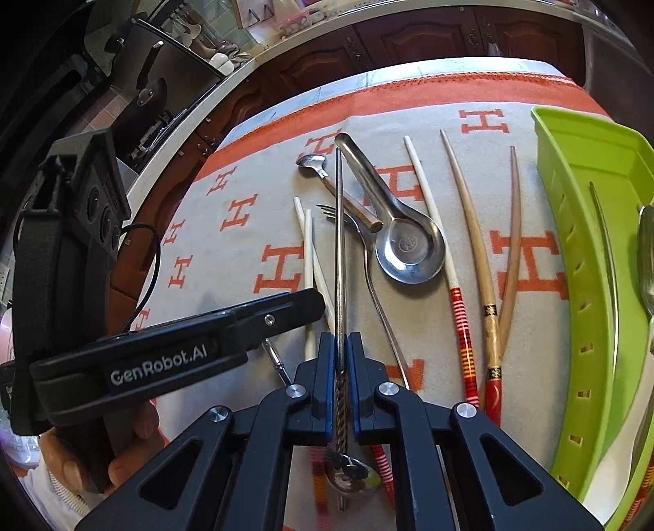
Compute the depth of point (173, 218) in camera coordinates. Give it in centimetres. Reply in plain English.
The camera sees point (173, 218) at a depth of 37.6cm.

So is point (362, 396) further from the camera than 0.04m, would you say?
yes

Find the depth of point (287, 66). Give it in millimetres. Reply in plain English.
The distance between the lens and point (287, 66) is 611mm.

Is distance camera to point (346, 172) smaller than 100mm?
no

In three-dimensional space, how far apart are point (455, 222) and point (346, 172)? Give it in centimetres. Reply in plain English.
Measured point to point, point (455, 222) and point (346, 172) are 10.7cm apart.

